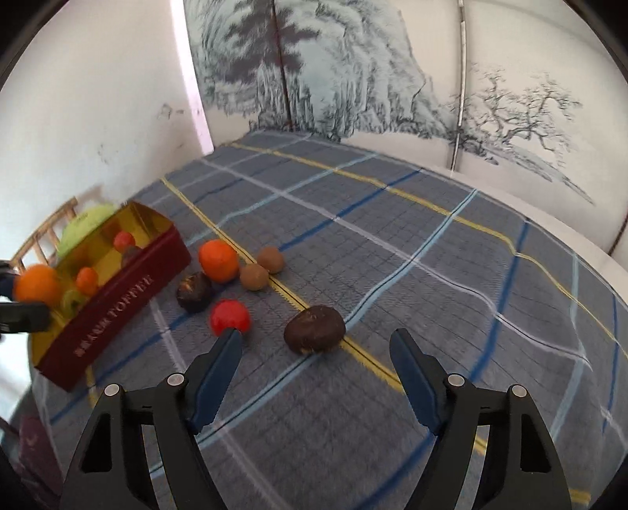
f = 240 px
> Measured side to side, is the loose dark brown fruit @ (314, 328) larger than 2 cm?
yes
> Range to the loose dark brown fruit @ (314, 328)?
14.8 cm
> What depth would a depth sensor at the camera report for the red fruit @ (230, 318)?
16.2 cm
